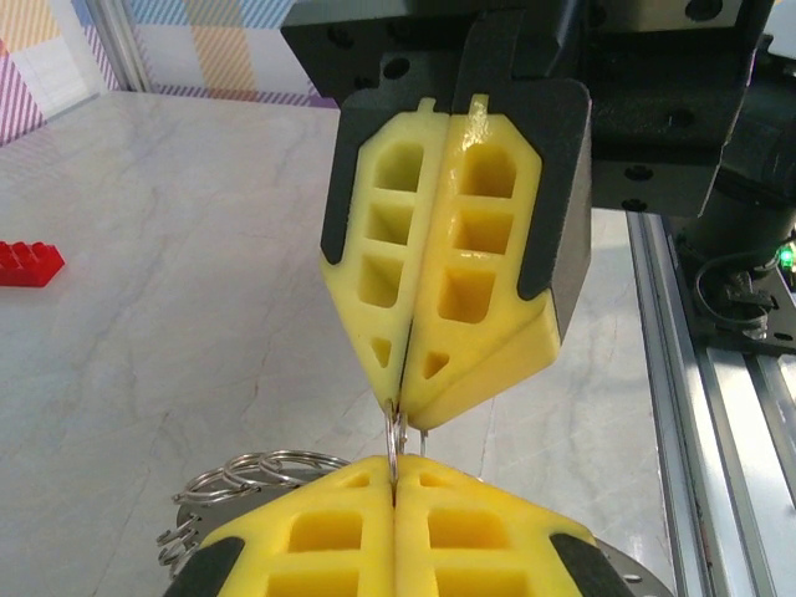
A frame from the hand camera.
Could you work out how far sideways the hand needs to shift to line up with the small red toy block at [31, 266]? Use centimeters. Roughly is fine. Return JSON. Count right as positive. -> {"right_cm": -28}
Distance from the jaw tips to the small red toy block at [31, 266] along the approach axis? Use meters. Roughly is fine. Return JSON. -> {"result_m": 0.28}
